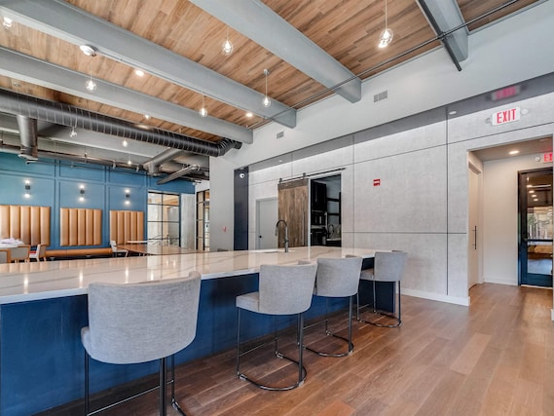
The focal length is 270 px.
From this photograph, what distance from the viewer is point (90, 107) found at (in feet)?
17.4

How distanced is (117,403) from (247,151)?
637cm

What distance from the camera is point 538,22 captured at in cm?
332

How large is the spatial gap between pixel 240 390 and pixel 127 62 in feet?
12.9

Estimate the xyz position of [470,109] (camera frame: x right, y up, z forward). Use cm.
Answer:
(285, 146, 410)

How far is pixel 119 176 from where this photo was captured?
9947 mm

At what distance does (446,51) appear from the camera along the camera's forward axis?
3650 mm

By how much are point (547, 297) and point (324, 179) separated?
455 centimetres

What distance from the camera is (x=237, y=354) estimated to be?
2.28 m

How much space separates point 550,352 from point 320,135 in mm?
4431

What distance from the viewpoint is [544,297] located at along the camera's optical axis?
4621 mm

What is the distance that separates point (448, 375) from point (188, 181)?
11494 millimetres

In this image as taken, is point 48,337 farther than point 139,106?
No

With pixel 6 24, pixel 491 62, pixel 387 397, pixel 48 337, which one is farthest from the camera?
pixel 491 62

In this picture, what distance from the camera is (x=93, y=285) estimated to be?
1.21 m

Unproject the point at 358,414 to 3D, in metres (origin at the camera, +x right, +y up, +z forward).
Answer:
(0.52, -1.32, 1.74)

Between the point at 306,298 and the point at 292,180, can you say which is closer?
the point at 306,298

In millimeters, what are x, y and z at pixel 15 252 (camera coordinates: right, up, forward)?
(-5426, -926, 5245)

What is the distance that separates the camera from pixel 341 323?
3311mm

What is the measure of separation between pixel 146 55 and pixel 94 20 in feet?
2.04

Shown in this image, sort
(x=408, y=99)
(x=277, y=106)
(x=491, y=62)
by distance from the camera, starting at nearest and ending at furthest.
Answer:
(x=491, y=62), (x=408, y=99), (x=277, y=106)

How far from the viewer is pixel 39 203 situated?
8.27m
